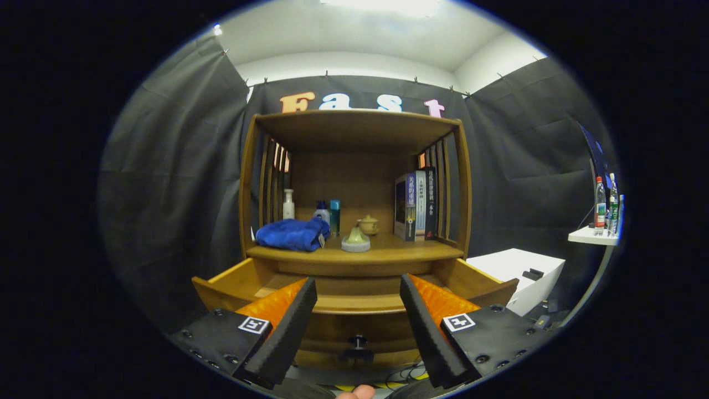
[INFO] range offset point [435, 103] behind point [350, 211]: 18in.
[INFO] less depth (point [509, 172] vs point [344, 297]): Point [344, 297].
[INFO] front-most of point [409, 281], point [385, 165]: Point [409, 281].
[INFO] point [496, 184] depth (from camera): 43in.
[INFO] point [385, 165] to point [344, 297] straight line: 23in.
